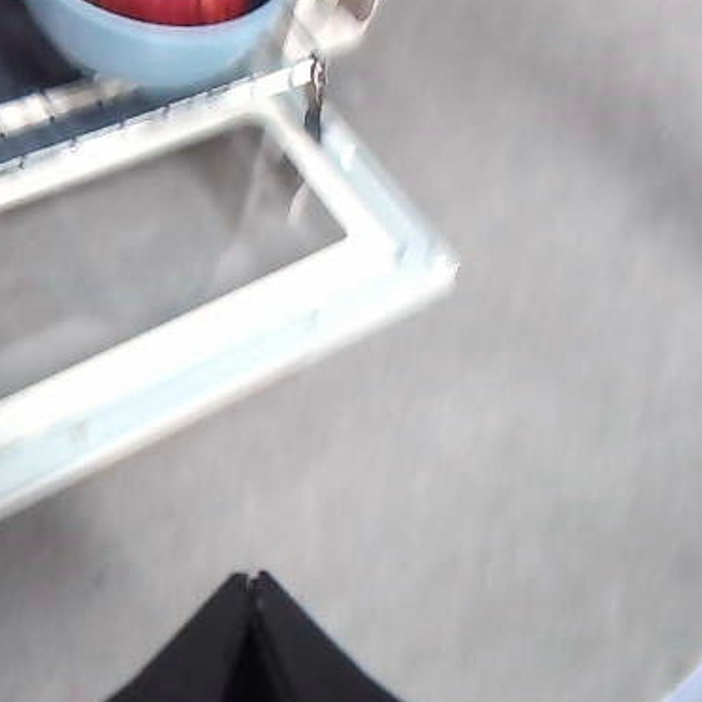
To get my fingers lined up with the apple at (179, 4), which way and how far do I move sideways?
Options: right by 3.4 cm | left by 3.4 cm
left by 3.4 cm

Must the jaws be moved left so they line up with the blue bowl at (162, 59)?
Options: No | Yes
Yes

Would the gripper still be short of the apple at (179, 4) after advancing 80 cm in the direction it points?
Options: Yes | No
No

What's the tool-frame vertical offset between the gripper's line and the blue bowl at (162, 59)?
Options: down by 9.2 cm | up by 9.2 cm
up by 9.2 cm

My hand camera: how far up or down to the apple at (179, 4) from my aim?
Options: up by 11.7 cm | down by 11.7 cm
up by 11.7 cm

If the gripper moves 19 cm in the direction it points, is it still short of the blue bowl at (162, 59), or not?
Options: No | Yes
Yes

